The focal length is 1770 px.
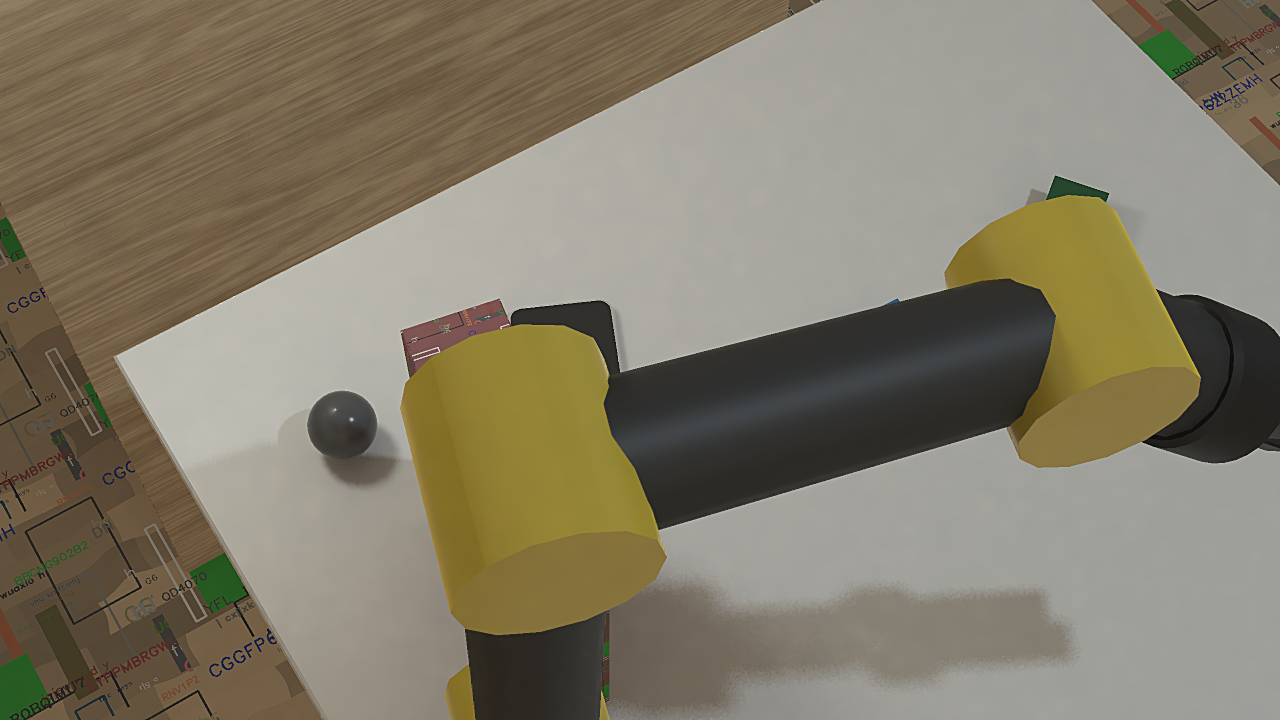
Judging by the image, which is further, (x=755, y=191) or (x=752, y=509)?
(x=755, y=191)

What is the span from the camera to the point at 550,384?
629 mm

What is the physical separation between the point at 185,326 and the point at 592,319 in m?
0.280

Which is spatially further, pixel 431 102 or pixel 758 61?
pixel 431 102

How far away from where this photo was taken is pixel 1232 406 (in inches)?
30.03

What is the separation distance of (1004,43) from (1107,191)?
15.1 centimetres

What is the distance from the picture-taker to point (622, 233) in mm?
1264

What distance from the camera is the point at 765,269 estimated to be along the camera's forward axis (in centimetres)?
125.1

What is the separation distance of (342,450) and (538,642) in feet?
1.519

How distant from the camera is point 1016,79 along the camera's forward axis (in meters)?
1.341

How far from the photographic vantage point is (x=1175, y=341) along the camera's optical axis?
71.5 centimetres

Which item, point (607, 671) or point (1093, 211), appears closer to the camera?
point (1093, 211)

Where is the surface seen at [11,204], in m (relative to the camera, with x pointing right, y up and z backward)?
(-0.502, 0.124, -1.417)

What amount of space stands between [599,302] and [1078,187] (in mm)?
352

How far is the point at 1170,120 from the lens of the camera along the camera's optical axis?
1.324 meters

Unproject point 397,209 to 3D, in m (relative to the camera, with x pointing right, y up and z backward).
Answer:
(-0.236, 0.147, -1.727)

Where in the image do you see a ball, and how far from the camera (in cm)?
(342, 425), 113.4 cm

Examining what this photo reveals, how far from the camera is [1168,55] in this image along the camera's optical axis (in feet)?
8.038
